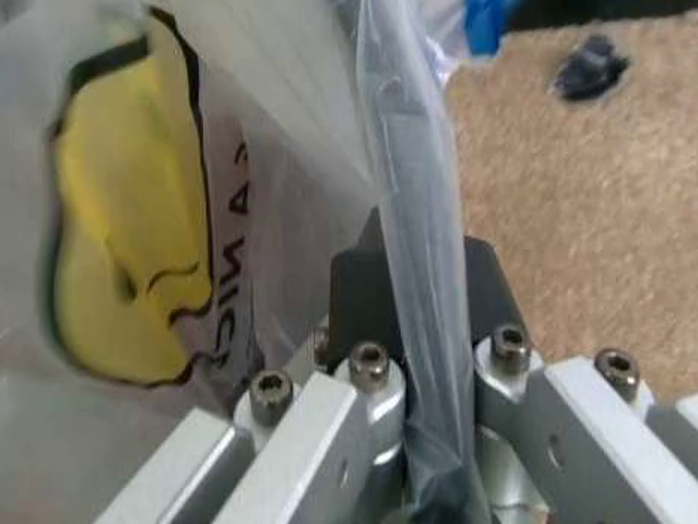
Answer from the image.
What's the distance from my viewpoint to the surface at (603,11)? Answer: 39.7 cm
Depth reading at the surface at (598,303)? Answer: 34.7 cm
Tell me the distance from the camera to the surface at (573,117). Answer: 39.3 cm
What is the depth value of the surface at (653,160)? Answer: 36.6 cm
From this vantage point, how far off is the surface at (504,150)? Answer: 40.1 cm
